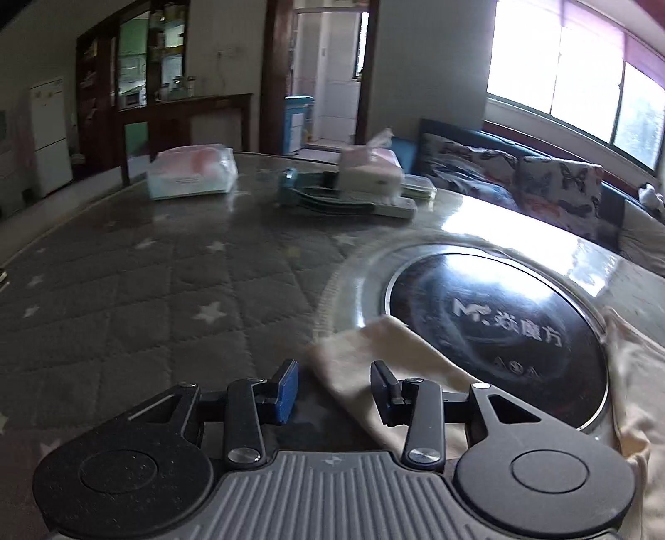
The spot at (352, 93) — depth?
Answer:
From the viewpoint of this photo, the spot at (352, 93) is 334.6 cm away.
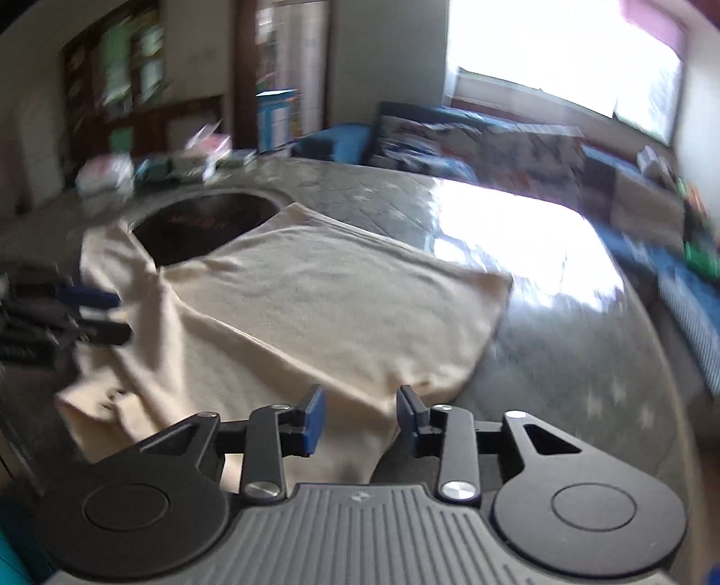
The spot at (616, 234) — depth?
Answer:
From the viewpoint of this photo, the spot at (616, 234) is 140.2 cm away.
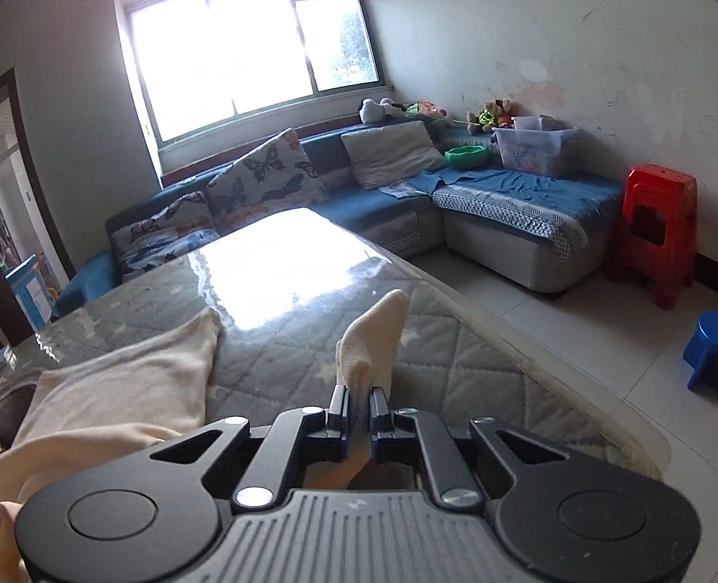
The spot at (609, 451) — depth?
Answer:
From the viewpoint of this photo, the spot at (609, 451) is 13.7 cm away.
